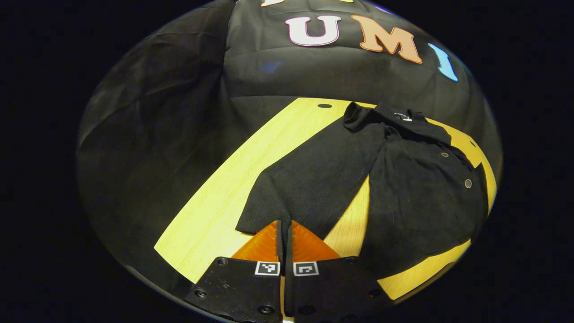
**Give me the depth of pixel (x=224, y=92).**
~70.9 cm.

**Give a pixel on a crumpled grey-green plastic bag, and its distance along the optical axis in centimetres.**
I can't answer that: there isn't a crumpled grey-green plastic bag in the photo.

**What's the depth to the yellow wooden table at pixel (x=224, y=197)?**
~17.0 cm.

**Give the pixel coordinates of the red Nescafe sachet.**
No red Nescafe sachet in view, so I can't say.

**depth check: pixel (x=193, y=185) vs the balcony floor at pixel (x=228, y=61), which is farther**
I can't find the balcony floor in this picture.

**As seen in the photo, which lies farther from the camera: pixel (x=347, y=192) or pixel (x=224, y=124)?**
Pixel (x=224, y=124).

